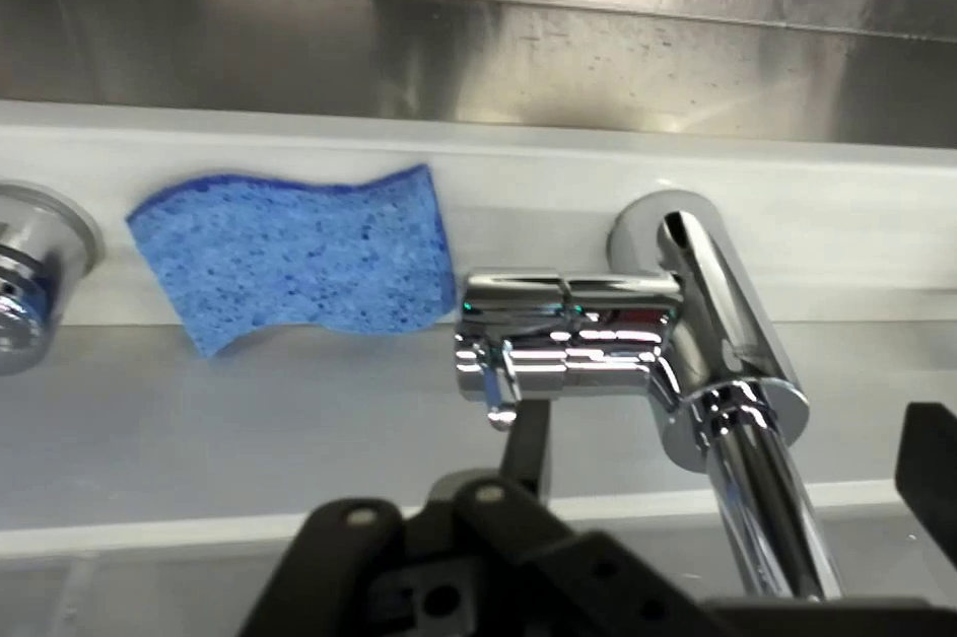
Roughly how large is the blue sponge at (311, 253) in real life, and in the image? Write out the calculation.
True size ≈ 10.6 cm
Opposite edges: (155, 273), (445, 236)
Size in pixels = √((445 - 155)² + (273 - 236)²) = 292 px
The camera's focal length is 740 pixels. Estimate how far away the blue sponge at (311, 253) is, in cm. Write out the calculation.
Distance from the camera = focal length × true size / size in pixels = 740 × 10.6 / 292 = 26.9 cm
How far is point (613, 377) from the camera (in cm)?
27.0
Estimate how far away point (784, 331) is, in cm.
37.8
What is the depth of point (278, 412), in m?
0.30
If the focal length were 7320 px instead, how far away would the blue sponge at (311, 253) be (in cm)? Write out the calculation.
Distance from the camera = focal length × true size / size in pixels = 7320 × 10.6 / 292 = 265.7 cm
